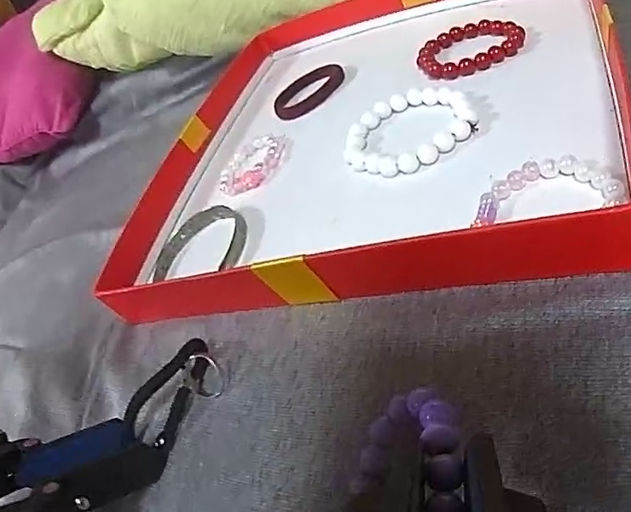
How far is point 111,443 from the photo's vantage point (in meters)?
0.196

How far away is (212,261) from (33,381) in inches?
6.66

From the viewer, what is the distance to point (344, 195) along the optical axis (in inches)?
9.78

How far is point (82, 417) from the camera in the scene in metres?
0.261

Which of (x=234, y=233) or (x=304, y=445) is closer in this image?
(x=304, y=445)

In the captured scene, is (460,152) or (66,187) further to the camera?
(66,187)

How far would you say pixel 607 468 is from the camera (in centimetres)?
11.6

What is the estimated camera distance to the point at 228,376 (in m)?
0.216

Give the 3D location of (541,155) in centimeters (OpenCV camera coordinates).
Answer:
(9.2, -4.4, 20.1)

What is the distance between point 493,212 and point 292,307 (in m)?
0.092

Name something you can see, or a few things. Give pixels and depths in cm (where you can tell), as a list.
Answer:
- purple bead bracelet (444, 471)
- keychain (169, 390): 23.1 cm

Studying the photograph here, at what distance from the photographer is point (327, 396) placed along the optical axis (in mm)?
183

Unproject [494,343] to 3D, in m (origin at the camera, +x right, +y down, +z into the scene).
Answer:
(0.058, 0.028, 0.160)

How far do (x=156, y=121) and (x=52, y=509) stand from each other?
1.461ft

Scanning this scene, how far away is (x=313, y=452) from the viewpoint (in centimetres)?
17.1

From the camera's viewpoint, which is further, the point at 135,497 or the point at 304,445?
the point at 135,497

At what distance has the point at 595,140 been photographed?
0.192 meters

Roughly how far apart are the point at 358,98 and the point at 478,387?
0.683 feet
